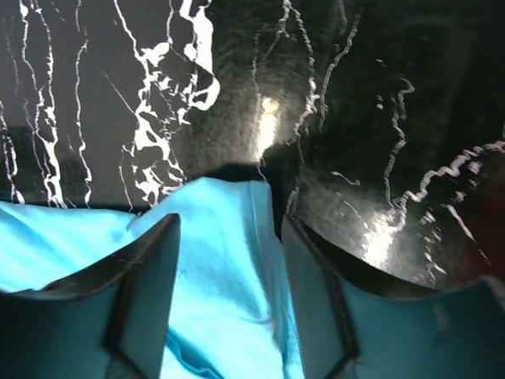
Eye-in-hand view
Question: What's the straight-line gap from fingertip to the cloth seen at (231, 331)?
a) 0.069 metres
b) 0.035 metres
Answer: a

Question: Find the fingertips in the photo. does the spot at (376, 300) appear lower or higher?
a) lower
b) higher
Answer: a

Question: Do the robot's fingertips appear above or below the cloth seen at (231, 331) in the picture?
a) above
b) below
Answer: a

